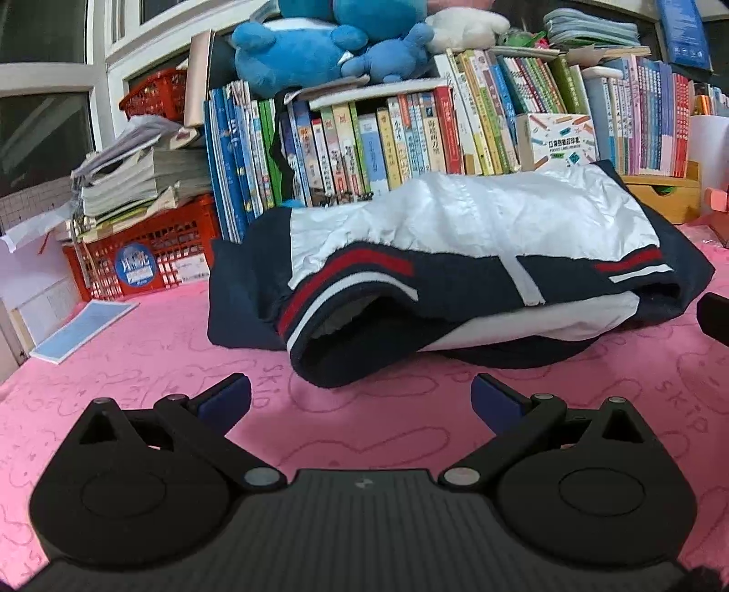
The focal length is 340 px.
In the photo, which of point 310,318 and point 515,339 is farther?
point 515,339

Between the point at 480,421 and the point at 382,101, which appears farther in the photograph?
the point at 382,101

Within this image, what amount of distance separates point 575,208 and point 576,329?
131 millimetres

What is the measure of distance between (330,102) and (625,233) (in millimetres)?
385

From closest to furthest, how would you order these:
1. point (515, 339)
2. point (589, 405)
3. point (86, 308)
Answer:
point (589, 405) → point (515, 339) → point (86, 308)

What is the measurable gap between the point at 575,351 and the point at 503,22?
50.5 centimetres

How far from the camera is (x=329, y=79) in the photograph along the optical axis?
0.41m

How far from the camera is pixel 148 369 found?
10.62 inches

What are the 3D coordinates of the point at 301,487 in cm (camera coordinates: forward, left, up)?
(5.6, 1.2, -3.6)

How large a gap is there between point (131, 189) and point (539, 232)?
1.582 ft

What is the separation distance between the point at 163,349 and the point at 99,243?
1.052 feet

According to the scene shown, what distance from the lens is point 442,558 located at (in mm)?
38

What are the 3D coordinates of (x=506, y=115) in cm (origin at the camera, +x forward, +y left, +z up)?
(43.3, -21.7, 27.3)

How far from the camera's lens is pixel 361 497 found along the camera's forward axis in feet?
0.17

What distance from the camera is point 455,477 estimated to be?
0.06 meters

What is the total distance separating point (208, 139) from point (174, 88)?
0.13 meters

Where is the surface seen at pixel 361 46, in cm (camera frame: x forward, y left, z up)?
(39.3, 0.4, 35.5)

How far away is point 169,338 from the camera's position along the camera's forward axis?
32.3 centimetres

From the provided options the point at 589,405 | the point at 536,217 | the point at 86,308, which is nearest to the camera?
the point at 589,405

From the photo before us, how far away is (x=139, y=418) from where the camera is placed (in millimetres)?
78

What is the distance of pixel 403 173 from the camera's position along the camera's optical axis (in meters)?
0.46

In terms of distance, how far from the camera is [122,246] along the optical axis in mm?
452
